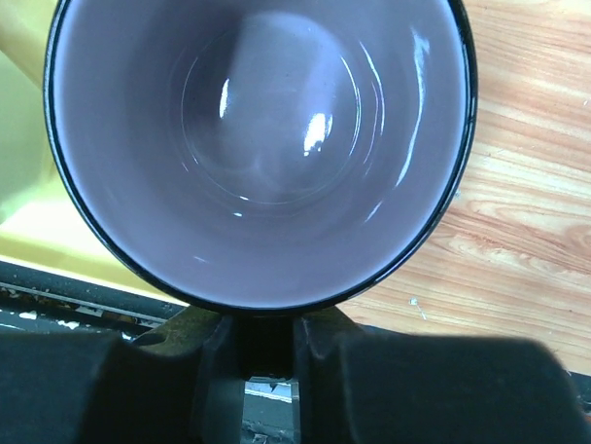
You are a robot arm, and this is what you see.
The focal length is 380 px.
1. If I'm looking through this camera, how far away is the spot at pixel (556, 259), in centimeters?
19.3
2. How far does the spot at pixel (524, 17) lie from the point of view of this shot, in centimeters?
15.7
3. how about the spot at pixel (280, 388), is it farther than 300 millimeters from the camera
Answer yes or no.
No
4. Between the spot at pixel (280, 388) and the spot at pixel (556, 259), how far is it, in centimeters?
15.9
